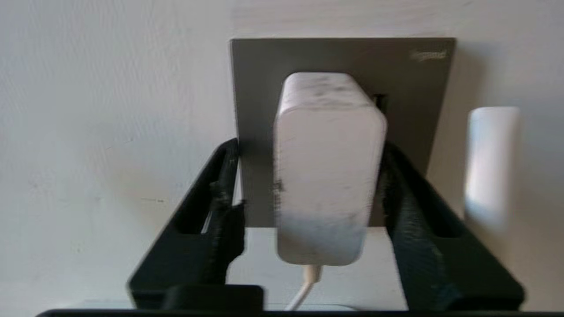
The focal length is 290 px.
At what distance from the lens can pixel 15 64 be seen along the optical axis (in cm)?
12.4

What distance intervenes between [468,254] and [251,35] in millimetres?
106

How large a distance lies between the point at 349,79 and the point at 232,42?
0.05 metres

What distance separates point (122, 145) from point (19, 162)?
0.184ft

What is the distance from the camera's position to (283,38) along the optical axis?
0.362 feet

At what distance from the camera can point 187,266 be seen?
0.07 meters

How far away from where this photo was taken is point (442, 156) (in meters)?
0.14

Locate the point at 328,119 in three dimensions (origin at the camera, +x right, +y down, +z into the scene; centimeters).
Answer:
(1.3, -1.3, 8.4)

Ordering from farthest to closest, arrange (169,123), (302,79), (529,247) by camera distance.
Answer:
(529,247)
(169,123)
(302,79)

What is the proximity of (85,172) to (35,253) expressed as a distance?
0.07m

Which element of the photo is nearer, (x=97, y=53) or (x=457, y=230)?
(x=457, y=230)

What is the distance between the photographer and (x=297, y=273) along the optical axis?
6.78 inches

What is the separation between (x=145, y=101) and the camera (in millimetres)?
130

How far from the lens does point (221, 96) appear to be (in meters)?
0.13

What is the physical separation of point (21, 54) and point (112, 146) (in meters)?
0.05

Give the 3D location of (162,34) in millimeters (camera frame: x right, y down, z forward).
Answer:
(-50, -53, 118)

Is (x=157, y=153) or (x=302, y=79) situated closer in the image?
(x=302, y=79)

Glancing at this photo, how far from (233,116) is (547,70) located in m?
0.14

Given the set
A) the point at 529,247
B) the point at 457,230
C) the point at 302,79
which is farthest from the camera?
the point at 529,247

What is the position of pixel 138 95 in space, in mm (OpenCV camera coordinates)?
(-65, -30, 129)

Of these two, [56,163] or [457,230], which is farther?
[56,163]

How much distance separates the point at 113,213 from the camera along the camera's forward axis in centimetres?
15.6

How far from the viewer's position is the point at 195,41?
119mm
